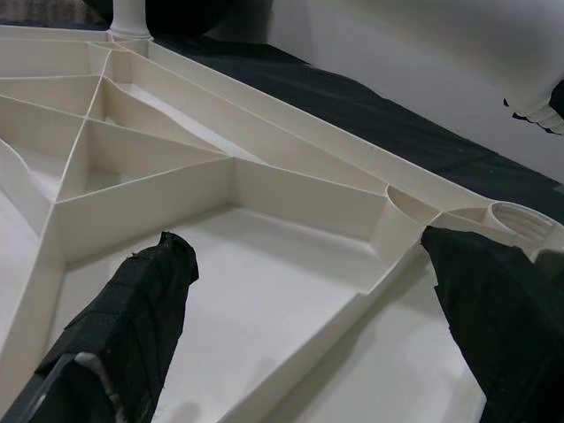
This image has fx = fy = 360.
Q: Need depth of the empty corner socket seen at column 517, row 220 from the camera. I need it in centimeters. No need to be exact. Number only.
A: 22
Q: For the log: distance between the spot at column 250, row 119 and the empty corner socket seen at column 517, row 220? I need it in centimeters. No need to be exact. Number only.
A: 21
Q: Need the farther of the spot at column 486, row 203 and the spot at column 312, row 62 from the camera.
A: spot at column 312, row 62
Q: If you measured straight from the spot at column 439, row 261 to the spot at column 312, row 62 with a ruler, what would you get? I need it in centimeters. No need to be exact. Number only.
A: 77
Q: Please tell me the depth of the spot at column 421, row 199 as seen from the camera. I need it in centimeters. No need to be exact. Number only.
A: 23
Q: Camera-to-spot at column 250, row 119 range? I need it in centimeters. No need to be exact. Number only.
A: 31
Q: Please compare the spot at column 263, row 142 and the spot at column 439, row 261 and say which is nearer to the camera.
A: spot at column 439, row 261
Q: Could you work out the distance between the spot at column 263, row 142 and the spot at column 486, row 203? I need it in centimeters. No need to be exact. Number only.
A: 17
